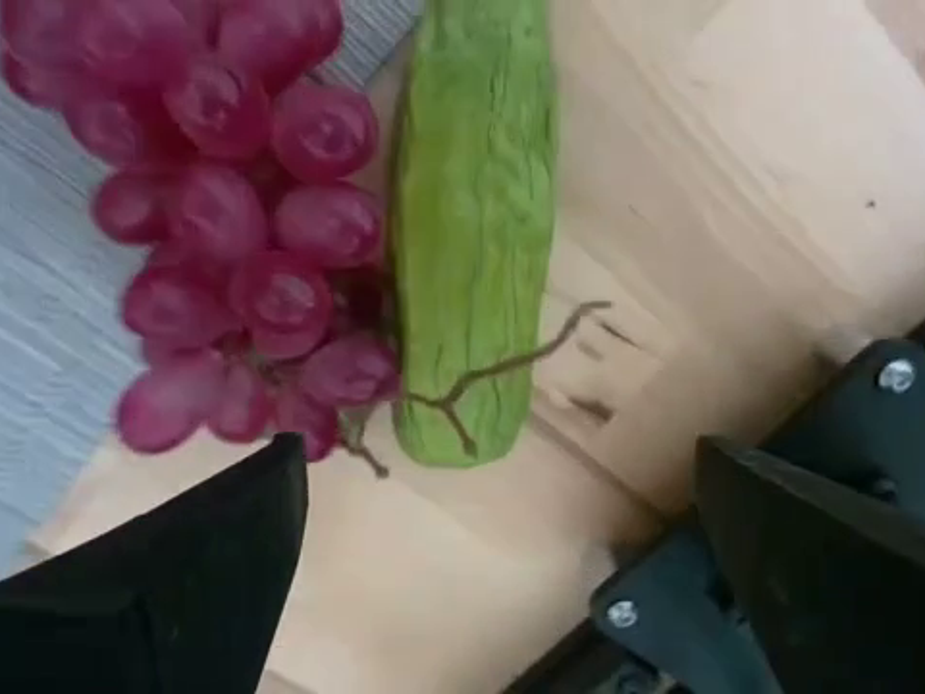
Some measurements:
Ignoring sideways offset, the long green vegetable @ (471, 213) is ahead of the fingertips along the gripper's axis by 4.1cm.
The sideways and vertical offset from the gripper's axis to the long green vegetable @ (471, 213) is 0.7cm left and 3.6cm up.
